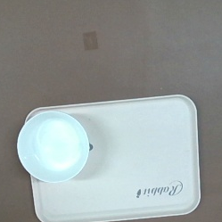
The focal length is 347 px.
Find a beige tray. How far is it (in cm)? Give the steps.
Location: (153, 157)
Edges: (109, 101), (120, 221)
Apparent size = √((120 - 109)² + (221 - 101)²) = 121 px
Physical size ≈ 22.1 cm
Distance = focal length · physical size / apparent size = 347 · 22.1 / 121 = 63.4 cm
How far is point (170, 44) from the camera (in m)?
0.598
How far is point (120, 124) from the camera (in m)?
0.621
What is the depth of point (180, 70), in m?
0.606
